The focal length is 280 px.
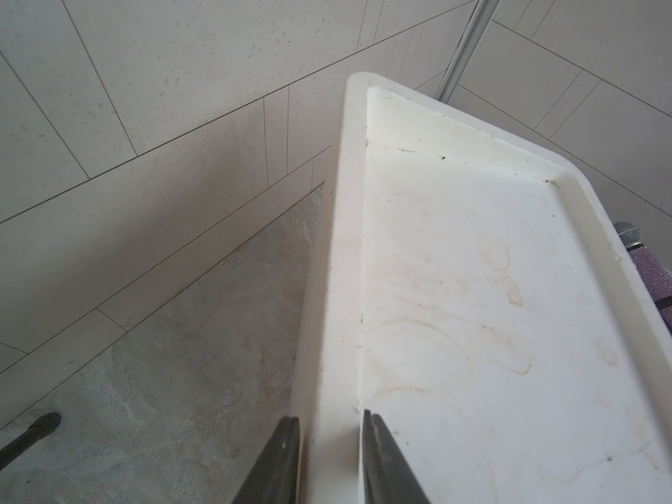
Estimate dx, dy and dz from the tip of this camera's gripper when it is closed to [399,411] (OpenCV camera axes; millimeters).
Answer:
(26, 6, 19)

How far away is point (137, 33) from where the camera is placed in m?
0.186

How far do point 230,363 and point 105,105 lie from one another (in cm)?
26.3

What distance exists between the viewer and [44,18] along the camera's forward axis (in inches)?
5.97

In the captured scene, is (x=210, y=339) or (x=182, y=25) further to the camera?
(x=210, y=339)

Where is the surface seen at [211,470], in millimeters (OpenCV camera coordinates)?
(-129, 212, 281)

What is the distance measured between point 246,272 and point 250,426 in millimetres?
181

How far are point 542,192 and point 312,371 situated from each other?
21.3 cm

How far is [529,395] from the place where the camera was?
12.7 cm

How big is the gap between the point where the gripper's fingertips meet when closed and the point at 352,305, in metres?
0.038

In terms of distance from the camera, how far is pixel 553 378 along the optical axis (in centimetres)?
13.5

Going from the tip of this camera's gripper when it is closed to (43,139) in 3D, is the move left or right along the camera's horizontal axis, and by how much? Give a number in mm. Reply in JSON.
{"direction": "left", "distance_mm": 182}

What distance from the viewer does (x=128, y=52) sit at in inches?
7.37

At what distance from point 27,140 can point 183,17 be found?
0.407ft

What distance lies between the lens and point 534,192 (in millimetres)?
207

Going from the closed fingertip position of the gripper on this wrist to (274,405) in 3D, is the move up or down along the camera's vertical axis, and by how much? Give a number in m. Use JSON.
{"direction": "down", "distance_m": 0.114}

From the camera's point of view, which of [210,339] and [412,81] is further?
[412,81]

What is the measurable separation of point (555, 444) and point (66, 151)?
0.318m

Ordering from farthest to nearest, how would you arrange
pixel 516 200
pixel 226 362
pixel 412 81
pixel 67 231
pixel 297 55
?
pixel 412 81, pixel 226 362, pixel 297 55, pixel 67 231, pixel 516 200

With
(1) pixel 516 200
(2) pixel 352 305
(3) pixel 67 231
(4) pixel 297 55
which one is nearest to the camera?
(2) pixel 352 305

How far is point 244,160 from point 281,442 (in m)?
0.305

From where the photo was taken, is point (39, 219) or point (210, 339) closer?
point (39, 219)

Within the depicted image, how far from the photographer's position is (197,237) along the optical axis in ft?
1.096

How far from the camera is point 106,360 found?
0.313m

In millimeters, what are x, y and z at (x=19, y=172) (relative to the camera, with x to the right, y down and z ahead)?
(-198, -47, 177)

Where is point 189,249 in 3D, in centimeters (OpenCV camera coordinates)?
(-17.6, -0.2, 33.6)

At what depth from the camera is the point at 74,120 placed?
0.606ft
